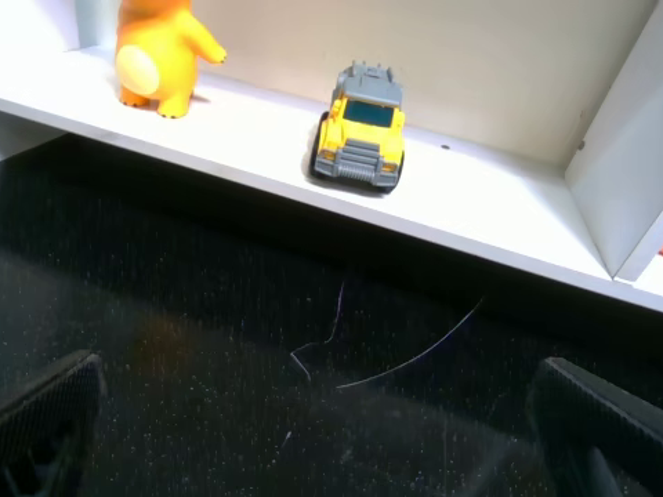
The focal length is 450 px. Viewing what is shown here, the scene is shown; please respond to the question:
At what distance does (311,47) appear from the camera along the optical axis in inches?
17.67

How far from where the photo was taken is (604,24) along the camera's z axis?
385mm

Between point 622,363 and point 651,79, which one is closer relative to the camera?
point 651,79

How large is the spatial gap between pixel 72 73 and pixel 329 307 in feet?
1.091

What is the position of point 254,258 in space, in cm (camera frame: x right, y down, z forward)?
(-6.7, 0.9, 38.4)

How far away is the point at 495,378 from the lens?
0.326m

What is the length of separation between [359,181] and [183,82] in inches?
6.63

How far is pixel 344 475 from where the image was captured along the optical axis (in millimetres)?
242

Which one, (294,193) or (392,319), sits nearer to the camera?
(294,193)

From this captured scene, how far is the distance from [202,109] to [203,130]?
4.9 cm

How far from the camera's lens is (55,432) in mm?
78

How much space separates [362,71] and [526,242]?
6.41 inches

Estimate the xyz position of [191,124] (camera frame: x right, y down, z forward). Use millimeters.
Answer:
(-116, -102, 361)

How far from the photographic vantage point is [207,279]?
348 mm

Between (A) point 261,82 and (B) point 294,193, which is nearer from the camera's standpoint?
(B) point 294,193

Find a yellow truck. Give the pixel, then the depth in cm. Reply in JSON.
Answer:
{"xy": [362, 127], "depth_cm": 29.5}

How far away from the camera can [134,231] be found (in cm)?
38.0

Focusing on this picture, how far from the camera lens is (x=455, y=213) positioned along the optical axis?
32.6 cm

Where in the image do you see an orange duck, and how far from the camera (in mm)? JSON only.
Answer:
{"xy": [159, 54], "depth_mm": 333}
